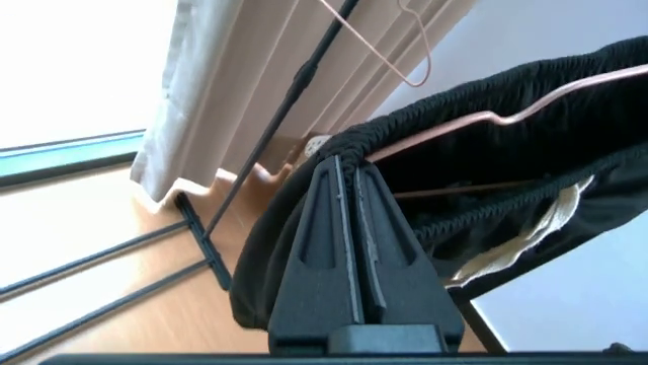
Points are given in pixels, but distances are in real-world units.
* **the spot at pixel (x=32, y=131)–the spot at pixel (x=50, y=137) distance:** 1.9 inches
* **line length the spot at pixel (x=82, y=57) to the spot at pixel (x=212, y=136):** 16.6 inches
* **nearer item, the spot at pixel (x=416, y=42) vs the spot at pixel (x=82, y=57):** The spot at pixel (x=82, y=57)
